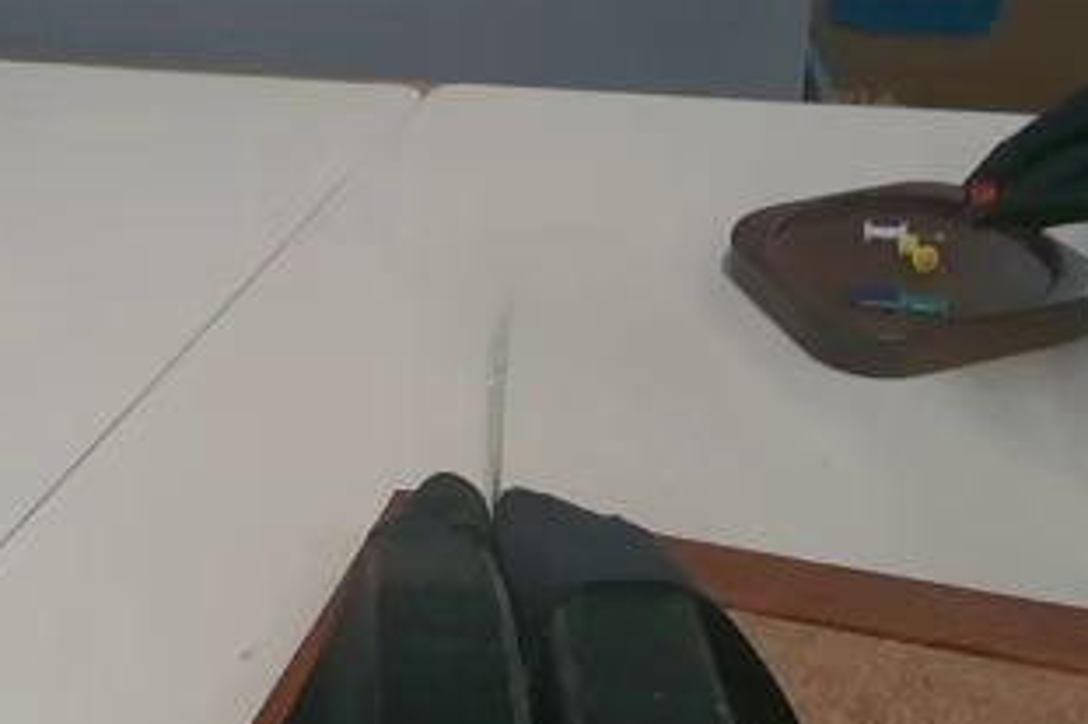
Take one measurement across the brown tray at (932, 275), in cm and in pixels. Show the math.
Real size ≈ 9.3 cm
Opposite edges: (756, 302), (1078, 254)
Size in pixels = √((1078 - 756)² + (302 - 254)²) = 326 px
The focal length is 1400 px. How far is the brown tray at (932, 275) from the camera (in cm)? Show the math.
Distance from the camera = focal length · real size / size in pixels = 1400 · 9.3 / 326 = 39.9 cm
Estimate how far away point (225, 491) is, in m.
0.372
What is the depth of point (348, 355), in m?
0.426
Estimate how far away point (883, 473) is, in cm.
35.3
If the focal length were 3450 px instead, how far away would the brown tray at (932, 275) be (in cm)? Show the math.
Distance from the camera = focal length · real size / size in pixels = 3450 · 9.3 / 326 = 98.4 cm
